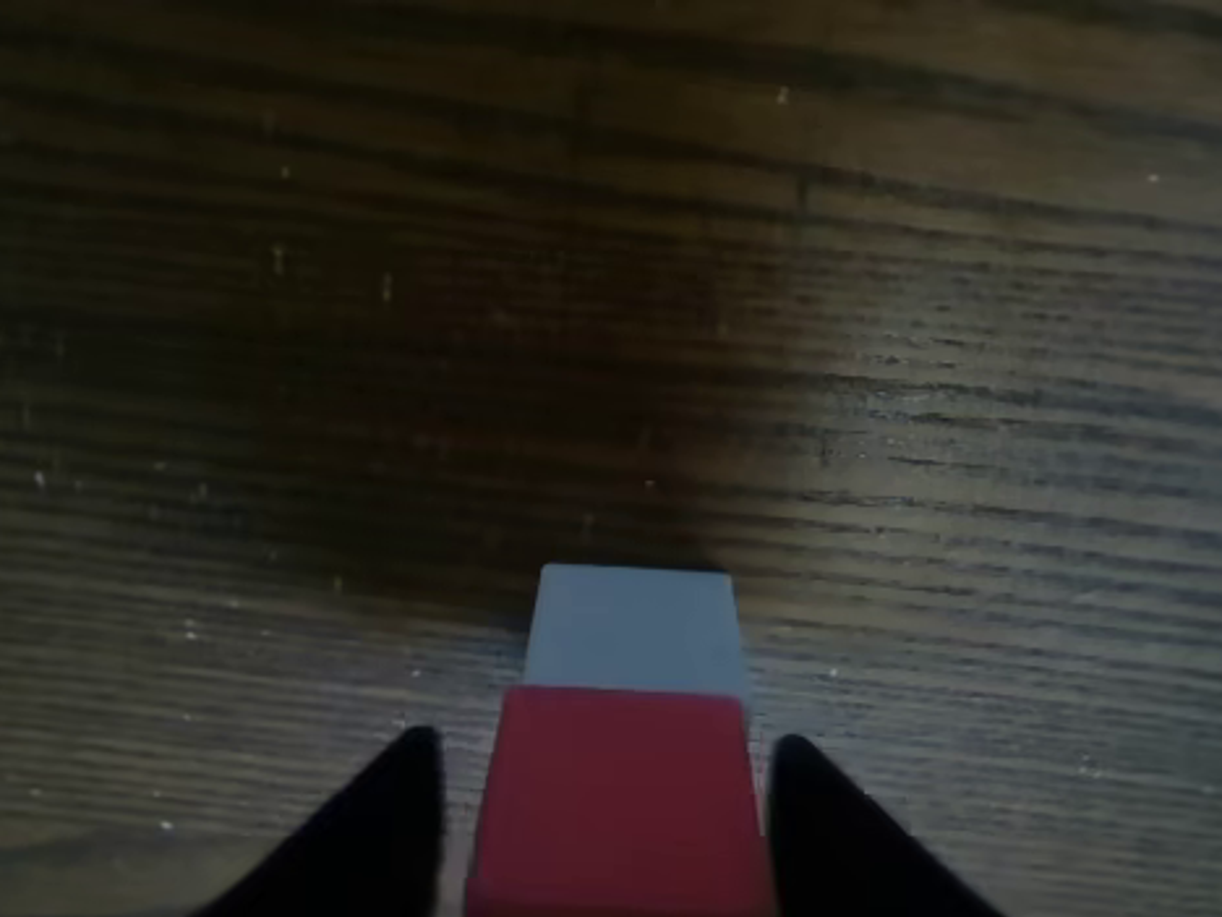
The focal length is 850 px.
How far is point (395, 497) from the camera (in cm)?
11.3
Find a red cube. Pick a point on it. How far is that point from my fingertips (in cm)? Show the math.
Where the fingertips would meet: at (597, 785), depth ~ 9.6 cm
Red cube: at (622, 858), depth ~ 7.1 cm
Forward = object depth - fingertip depth = 7.1 - 9.6 = -2.5 cm
Right of the fingertips ~ 0.2 cm
Down from the fingertips ~ -0.3 cm
Distance = sqrt(forward**2 + right**2 + down**2) = sqrt((-2.5)**2 + 0.2**2 + (-0.3)**2) = 2.5 cm
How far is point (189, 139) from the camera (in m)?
0.095
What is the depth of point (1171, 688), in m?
0.122
